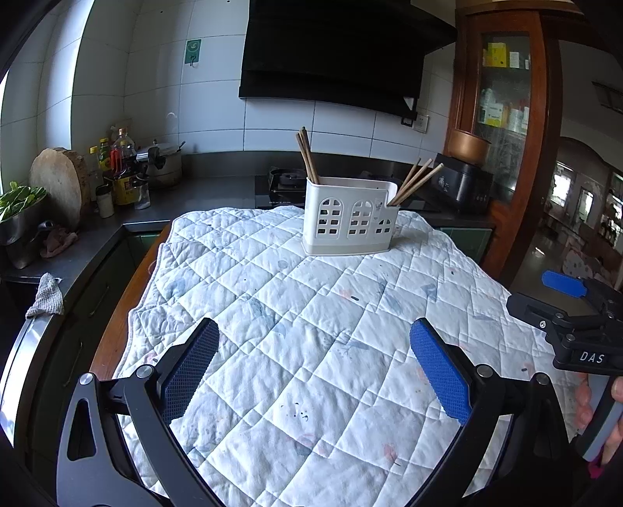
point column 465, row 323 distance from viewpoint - 33.7cm
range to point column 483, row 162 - 88.9cm
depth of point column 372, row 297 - 38.1cm
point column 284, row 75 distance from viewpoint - 85.4cm
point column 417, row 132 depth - 118.5cm
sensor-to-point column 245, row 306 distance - 33.6cm
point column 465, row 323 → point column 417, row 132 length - 123.0cm
